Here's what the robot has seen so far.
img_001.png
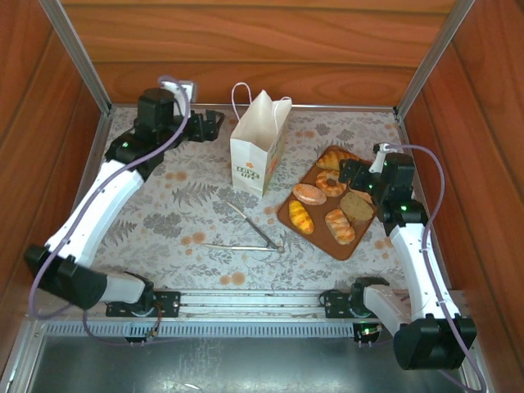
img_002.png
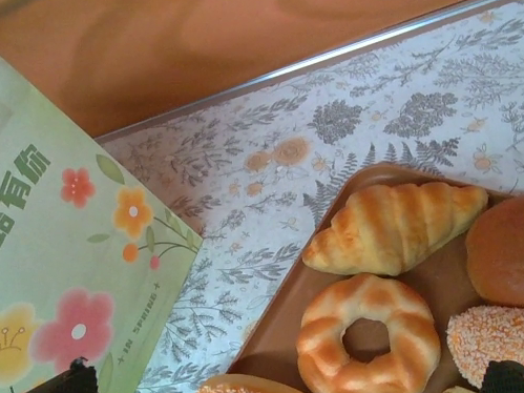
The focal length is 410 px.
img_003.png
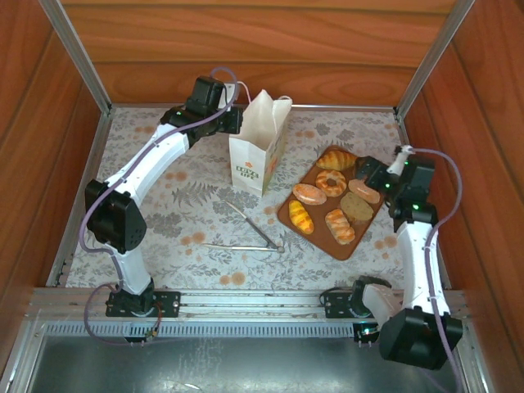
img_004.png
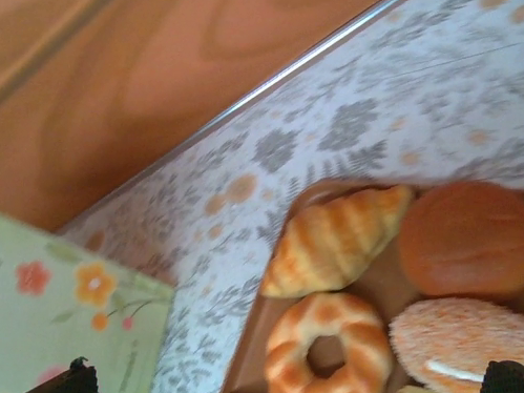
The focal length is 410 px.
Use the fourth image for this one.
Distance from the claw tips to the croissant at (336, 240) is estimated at 22.8 centimetres.
